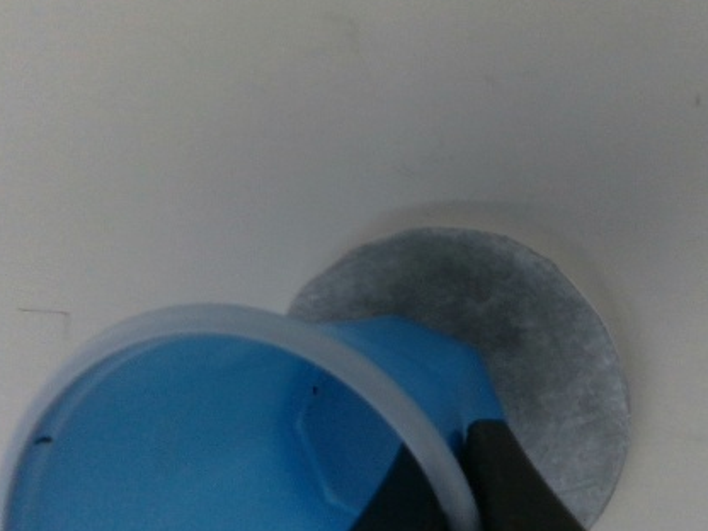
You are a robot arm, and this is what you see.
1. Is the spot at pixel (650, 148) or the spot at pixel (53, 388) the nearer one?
The spot at pixel (650, 148)
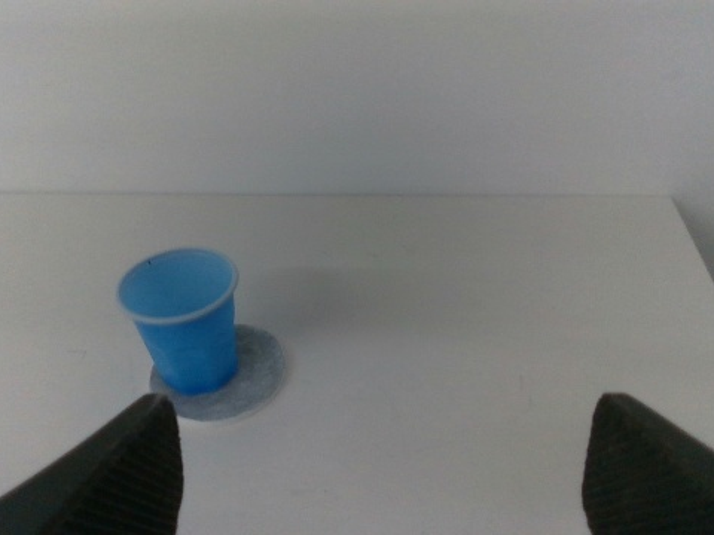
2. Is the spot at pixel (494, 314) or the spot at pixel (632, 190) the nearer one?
The spot at pixel (494, 314)
